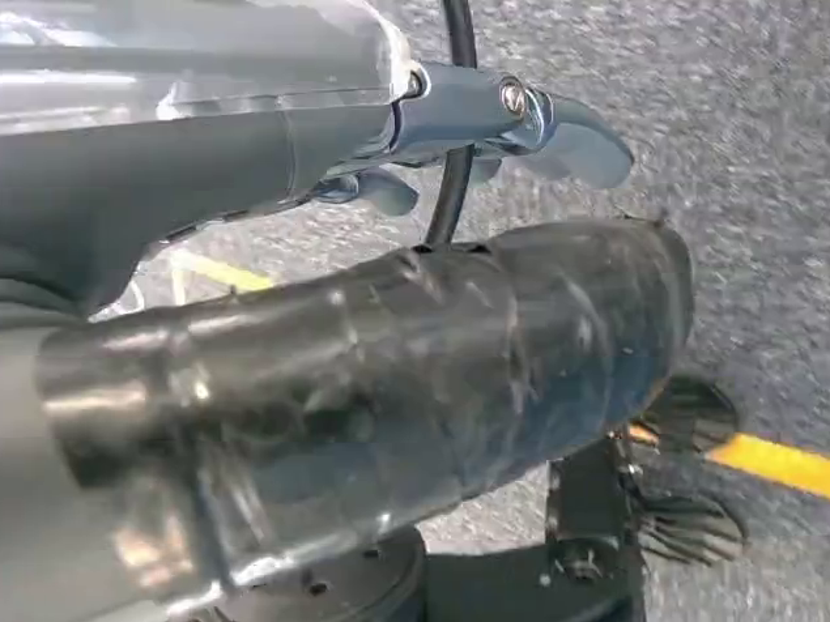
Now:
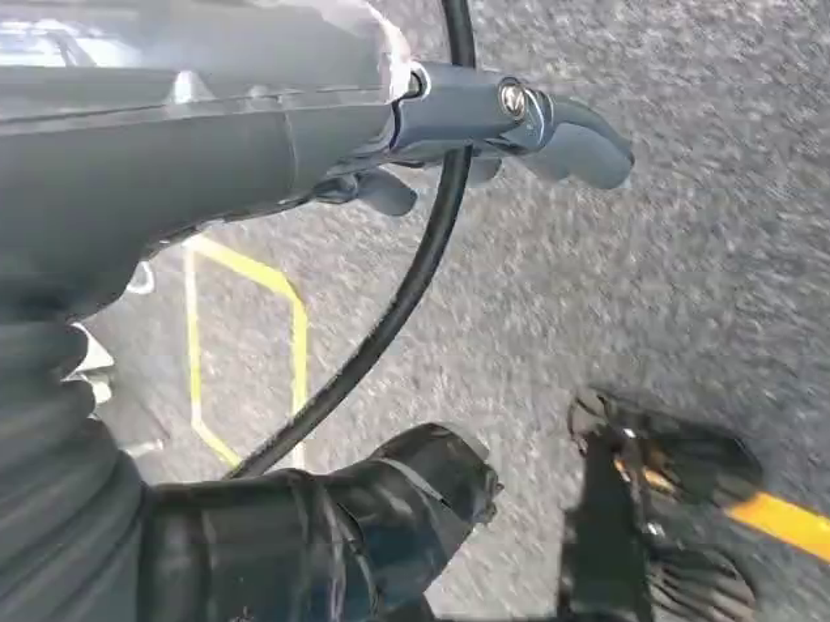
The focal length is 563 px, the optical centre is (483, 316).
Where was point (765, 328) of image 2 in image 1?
[726, 278]
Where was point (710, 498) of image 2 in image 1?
[691, 444]
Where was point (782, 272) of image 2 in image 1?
[736, 223]
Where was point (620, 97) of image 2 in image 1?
[574, 73]
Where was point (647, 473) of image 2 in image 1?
[632, 429]
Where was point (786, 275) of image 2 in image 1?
[740, 225]
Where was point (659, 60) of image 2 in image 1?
[605, 35]
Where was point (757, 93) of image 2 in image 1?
[696, 56]
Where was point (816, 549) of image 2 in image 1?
[793, 480]
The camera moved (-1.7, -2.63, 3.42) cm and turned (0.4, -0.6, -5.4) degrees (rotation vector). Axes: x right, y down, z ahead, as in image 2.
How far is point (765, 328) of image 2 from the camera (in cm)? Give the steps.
Same point in image 1: (726, 278)
Lens distortion: small
Without the rotation = (726, 278) rotated by (-0.4, 0.6, 5.4) degrees = (735, 305)
Shift in x = 735 - 765 = -30 px
Pixels from centre = 735 - 483 = 252 px
Depth = (focal length · move right - pixels from centre · move ahead) / shift = (563 · (-1.7) - 252 · 3.42) / (-30) = (-957.1 - 861.84) / (-30) = -1818.94 / (-30) = 60.6 cm
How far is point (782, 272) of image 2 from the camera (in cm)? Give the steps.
Same point in image 1: (736, 223)
Lens distortion: small
Without the rotation = (736, 223) rotated by (-0.4, 0.6, 5.4) degrees = (750, 251)
Shift in x = 750 - 782 = -32 px
Pixels from centre = 750 - 483 = 267 px
Depth = (focal length · move right - pixels from centre · move ahead) / shift = (563 · (-1.7) - 267 · 3.42) / (-32) = (-957.1 - 913.14) / (-32) = -1870.24 / (-32) = 58.4 cm
